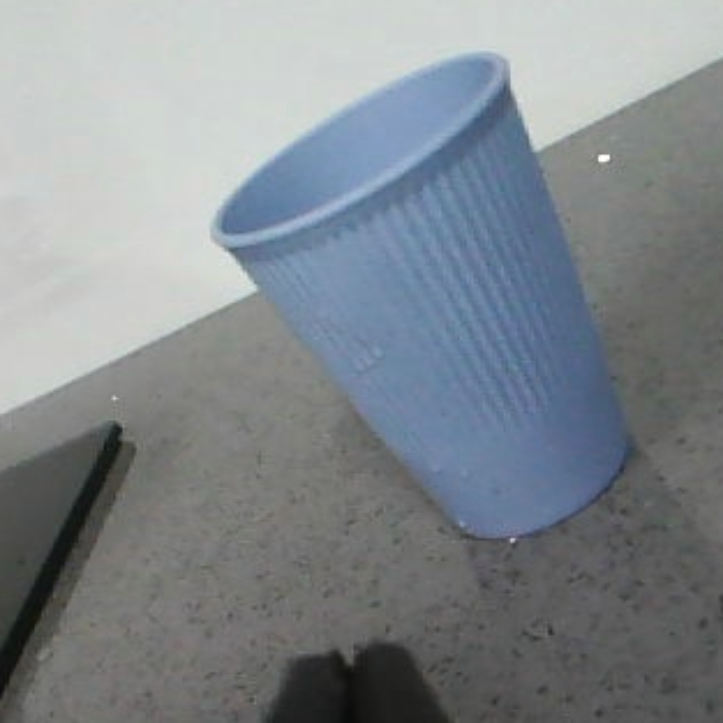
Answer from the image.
longest extent of the pale blue ribbed cup - 0.121 m
the pale blue ribbed cup grasp width - 0.065 m
